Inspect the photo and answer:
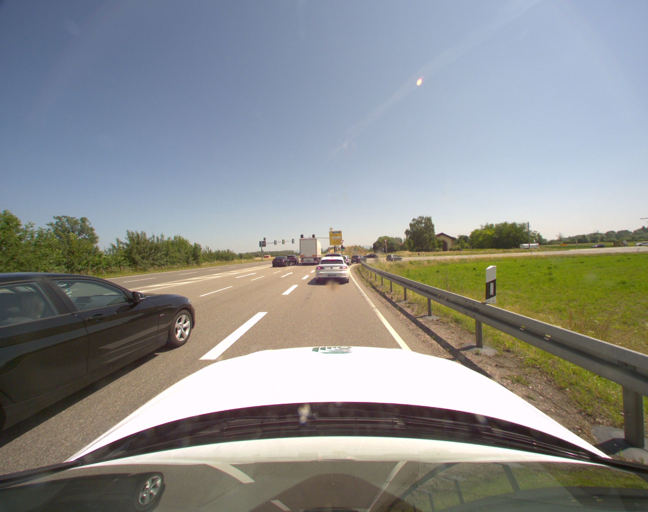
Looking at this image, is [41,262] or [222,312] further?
[41,262]

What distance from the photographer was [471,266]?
1657 inches

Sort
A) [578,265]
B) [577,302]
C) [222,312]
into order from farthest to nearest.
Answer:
[578,265] → [577,302] → [222,312]

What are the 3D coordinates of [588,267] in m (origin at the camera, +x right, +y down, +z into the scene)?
(33.53, 1.70, 31.29)

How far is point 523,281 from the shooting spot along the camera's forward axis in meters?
23.6

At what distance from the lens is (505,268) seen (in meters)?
34.9

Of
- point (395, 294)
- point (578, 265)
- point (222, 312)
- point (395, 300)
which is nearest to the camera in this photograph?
point (222, 312)

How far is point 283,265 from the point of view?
32.9 m

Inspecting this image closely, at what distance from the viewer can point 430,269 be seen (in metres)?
41.3

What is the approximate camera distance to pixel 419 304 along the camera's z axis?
7.24 m

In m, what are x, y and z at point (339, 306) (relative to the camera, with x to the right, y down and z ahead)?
(0.33, 1.52, 7.23)

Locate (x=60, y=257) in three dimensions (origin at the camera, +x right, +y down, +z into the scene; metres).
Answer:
(-22.06, 0.27, 19.97)

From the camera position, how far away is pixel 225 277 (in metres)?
18.2

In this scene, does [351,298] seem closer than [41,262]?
Yes

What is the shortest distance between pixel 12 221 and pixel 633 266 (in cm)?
6200

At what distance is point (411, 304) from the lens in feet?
24.2

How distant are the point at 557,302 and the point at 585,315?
2.78m

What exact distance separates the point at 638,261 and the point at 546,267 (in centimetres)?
1580

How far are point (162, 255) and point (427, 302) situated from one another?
117 feet

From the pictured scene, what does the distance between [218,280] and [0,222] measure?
17.1 m

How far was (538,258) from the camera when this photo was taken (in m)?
51.9

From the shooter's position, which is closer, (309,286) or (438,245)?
(309,286)

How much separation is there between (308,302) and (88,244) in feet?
87.2
